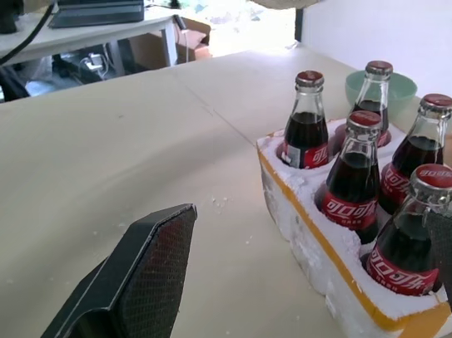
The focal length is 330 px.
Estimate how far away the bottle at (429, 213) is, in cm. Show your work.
True size ≈ 9.8 cm
Opposite edges: (393, 290), (451, 169)
Size in pixels = √((451 − 393)² + (290 − 169)²) = 134 px
Depth = focal length × true size ÷ size in pixels = 330 × 9.8 ÷ 134 = 24.1 cm
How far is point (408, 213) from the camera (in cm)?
22.2
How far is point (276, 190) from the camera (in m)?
0.36
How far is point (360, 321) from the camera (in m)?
0.26
